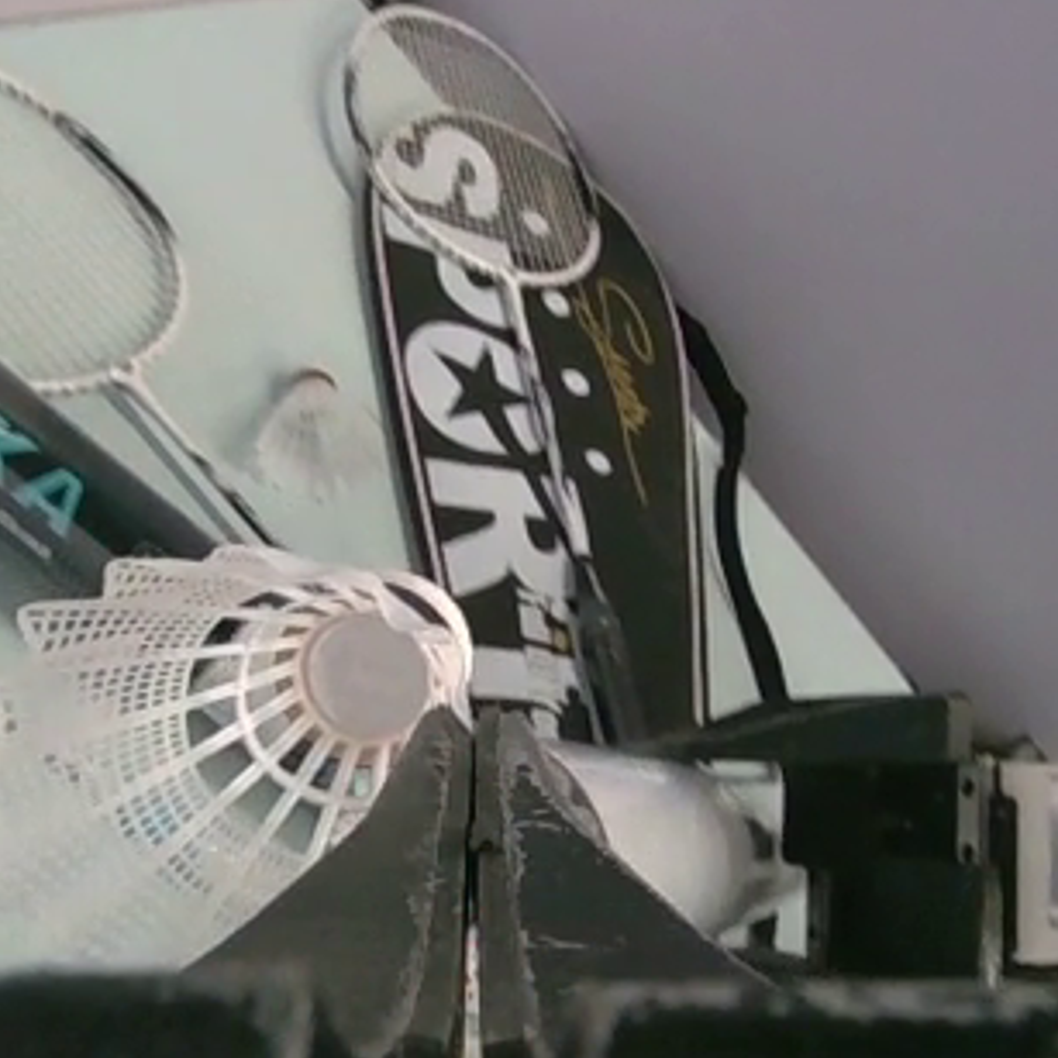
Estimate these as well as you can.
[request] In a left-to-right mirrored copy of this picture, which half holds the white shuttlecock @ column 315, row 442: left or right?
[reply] Right.
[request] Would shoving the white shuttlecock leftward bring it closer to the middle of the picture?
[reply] No.
